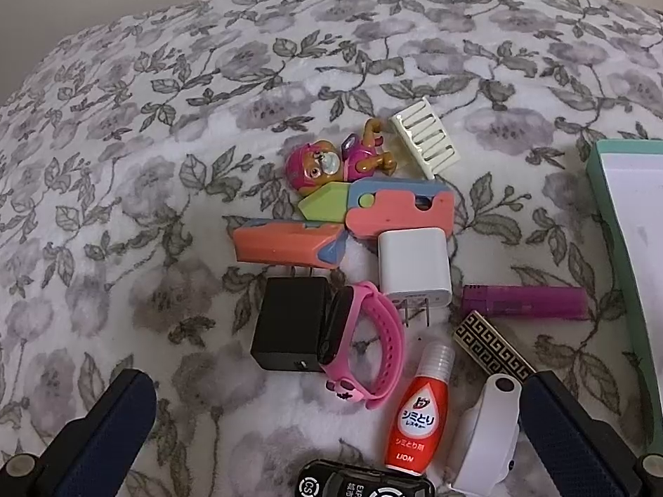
What's the actual width across the white charger seen at [413, 254]? Use a full sentence.
To grasp the white charger seen at [413, 254], the gripper must open about 4.1 cm.
What's farther from the viewpoint: the floral bed cover or the black box seen at [296, 305]? Use a full sentence.
Between the floral bed cover and the black box seen at [296, 305], the object deeper in the scene is the floral bed cover.
